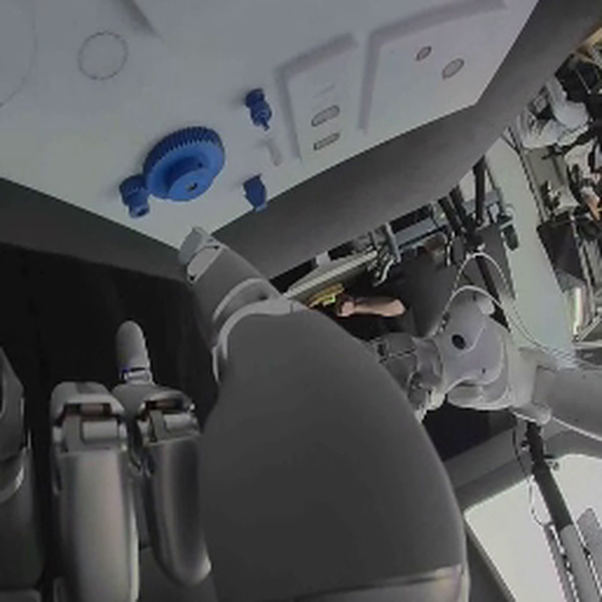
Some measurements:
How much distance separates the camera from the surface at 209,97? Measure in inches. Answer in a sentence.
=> The depth is 6.8 inches.
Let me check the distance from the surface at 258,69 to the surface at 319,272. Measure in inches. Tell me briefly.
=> Roughly 64.0 inches in a straight line.
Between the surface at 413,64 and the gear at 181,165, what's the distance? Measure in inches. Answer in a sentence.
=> That's roughly 7.1 inches.
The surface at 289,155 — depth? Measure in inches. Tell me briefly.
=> 11.2 inches from the camera.
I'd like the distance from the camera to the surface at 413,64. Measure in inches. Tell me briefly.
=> Looks like 8.5 inches.
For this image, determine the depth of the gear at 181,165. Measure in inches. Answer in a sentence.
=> The gear at 181,165 sits about 7.7 inches away.
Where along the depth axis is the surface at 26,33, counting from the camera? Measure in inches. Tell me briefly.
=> About 3.0 inches from the camera.
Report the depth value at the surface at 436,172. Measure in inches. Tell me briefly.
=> 21.9 inches.
